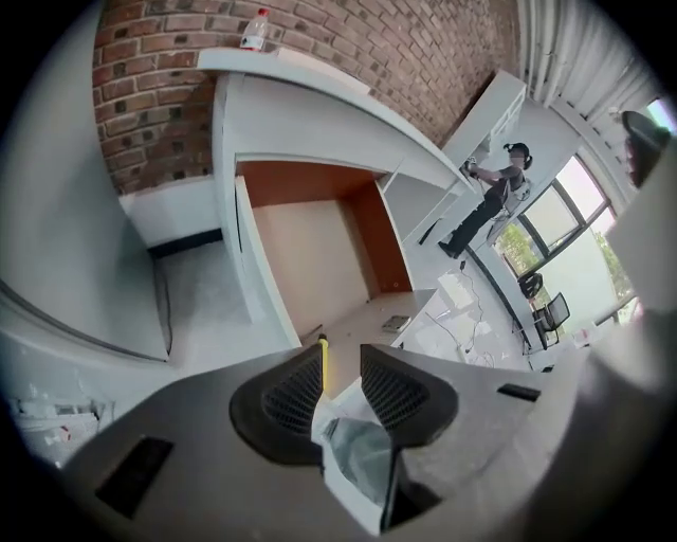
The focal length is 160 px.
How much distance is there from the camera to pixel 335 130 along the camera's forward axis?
0.525 feet

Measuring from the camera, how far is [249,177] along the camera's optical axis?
176 millimetres

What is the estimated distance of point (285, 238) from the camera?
0.295 metres

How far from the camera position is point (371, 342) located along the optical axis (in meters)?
0.219

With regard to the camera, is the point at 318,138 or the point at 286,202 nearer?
the point at 318,138

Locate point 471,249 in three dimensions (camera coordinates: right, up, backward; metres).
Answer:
(2.240, 0.305, -2.260)

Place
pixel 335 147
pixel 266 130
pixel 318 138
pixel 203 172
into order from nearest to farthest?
pixel 266 130, pixel 318 138, pixel 335 147, pixel 203 172

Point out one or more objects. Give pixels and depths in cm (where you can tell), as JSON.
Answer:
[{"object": "screwdriver", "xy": [324, 360]}, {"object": "open drawer", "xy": [308, 260], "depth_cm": 31.8}]

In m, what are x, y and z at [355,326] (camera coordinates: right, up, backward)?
(0.030, -0.112, -0.288)

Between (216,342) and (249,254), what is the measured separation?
0.573 m

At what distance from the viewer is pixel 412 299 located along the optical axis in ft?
1.028

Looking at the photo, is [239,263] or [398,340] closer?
[398,340]

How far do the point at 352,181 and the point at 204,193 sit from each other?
61.8cm

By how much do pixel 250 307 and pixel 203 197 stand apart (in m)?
0.504

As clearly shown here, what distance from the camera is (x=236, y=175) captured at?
16.0 cm

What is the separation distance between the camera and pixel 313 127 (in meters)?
0.144

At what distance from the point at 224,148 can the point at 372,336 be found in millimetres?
306

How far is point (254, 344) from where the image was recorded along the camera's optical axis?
0.564 m
